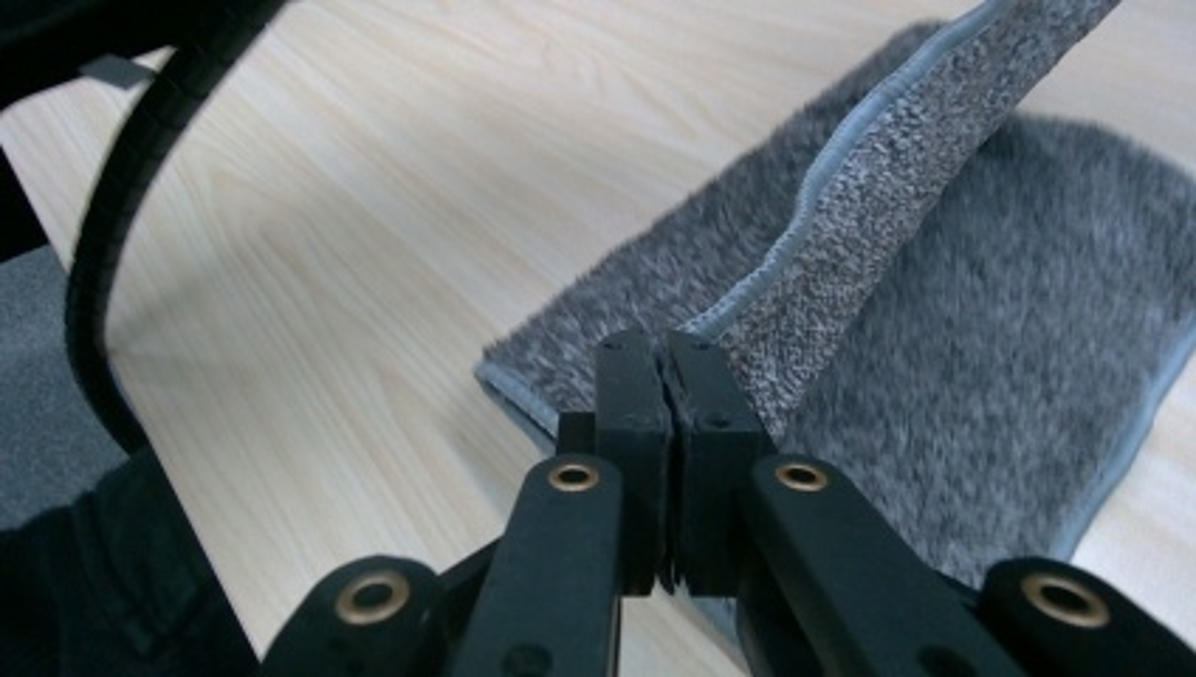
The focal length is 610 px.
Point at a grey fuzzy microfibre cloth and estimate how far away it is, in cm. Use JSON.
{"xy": [929, 263], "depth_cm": 22.0}
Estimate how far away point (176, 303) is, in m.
0.235
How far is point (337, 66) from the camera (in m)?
0.346
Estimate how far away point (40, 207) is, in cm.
27.5
